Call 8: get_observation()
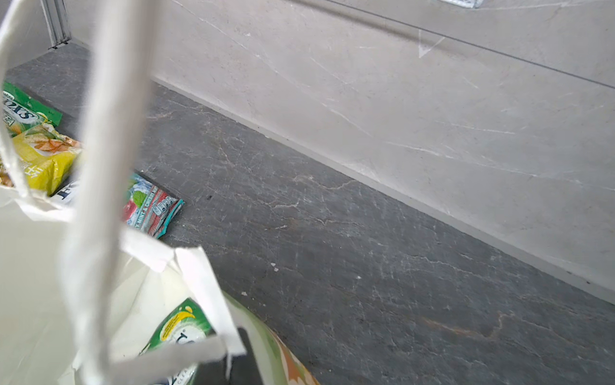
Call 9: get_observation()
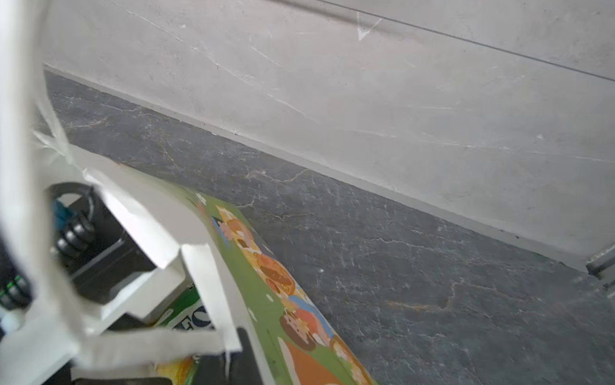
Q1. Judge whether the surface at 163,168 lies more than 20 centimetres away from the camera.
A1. yes

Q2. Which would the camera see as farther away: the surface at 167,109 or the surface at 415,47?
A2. the surface at 167,109

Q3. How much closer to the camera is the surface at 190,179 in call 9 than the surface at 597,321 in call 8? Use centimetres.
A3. 7.4 centimetres

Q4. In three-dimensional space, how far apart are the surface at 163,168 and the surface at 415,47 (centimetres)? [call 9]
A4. around 37.0 centimetres

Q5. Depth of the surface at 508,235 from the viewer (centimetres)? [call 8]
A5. around 58.0 centimetres

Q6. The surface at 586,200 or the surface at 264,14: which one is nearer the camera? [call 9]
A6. the surface at 264,14

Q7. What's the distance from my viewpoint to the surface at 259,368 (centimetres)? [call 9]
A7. around 7.9 centimetres

